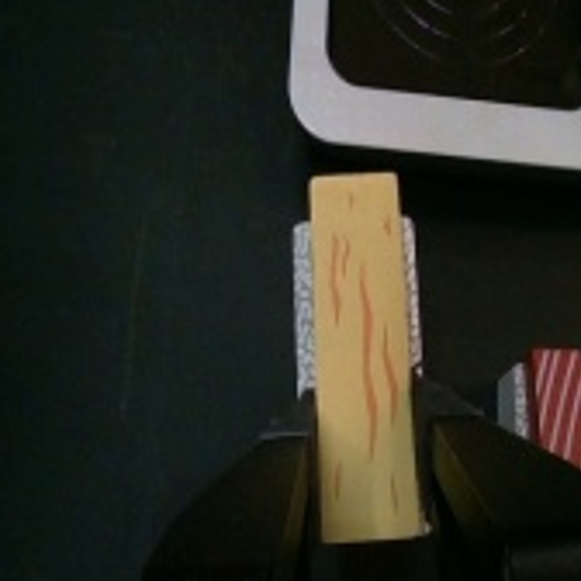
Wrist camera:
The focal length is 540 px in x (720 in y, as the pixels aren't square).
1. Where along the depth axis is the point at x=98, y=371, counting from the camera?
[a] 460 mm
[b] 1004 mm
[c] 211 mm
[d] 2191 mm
[c]
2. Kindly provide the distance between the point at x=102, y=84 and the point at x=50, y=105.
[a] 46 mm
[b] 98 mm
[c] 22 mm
[c]
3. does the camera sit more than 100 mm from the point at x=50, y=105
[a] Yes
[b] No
[a]
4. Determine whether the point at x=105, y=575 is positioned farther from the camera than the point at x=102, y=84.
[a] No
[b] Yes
[a]
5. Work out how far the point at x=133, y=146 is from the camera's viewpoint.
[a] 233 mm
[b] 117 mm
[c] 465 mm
[a]
